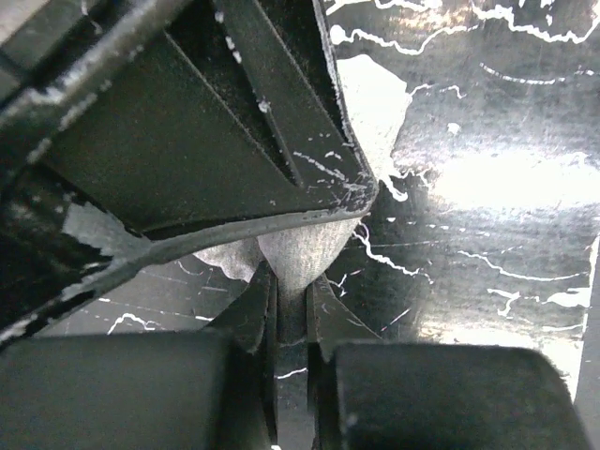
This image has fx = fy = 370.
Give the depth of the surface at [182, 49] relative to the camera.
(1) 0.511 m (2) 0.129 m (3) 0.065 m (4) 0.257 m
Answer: (3)
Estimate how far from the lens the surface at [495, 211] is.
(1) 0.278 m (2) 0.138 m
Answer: (2)
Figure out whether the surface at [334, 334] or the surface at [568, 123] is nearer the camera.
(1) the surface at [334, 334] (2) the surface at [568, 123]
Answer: (1)
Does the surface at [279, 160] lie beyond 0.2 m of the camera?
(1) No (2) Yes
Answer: (1)
